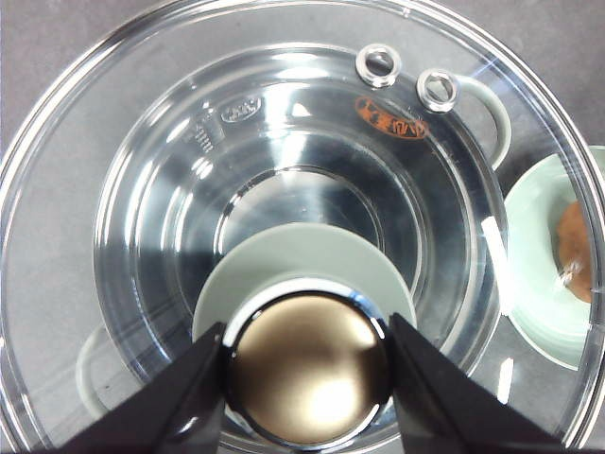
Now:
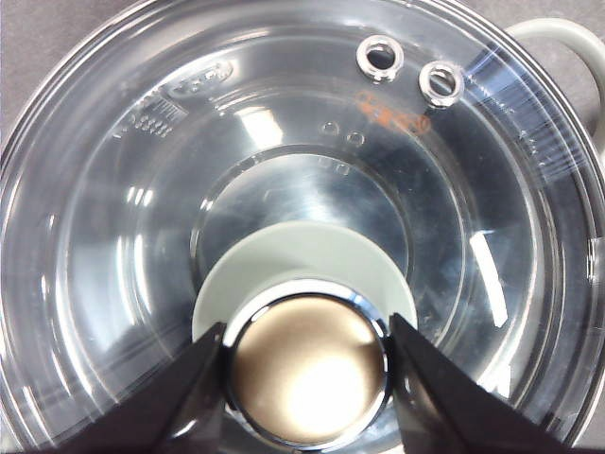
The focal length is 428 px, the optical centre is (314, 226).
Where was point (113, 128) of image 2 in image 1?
[187, 130]
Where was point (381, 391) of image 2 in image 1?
moved
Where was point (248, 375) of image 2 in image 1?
moved
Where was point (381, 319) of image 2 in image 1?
moved
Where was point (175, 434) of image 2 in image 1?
on the gripper
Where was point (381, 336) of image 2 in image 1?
moved
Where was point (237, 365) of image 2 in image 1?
moved
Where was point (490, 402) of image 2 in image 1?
on the gripper
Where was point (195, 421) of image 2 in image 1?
on the gripper
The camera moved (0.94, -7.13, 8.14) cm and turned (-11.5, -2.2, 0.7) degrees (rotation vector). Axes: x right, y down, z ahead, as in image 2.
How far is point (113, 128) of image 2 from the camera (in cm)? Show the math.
Match in image 1: (187, 130)
Lens distortion: small
Without the rotation = (187, 130) rotated by (11.5, 2.2, -0.7) degrees = (195, 37)
Parallax in y = 37 - 128 = -91 px
Pixels from centre = 37 - 226 = -189 px
Depth = (focal length * move down - pixels from centre * move ahead) / parallax = (428 * (-7.13) - (-189) * 8.14) / (-91) = (-3051.64 - (-1538.46)) / (-91) = -1513.18 / (-91) = 16.6 cm
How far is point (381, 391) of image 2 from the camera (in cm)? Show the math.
Match in image 1: it moved, so can't triangulate
Depth ~ 10.7 cm
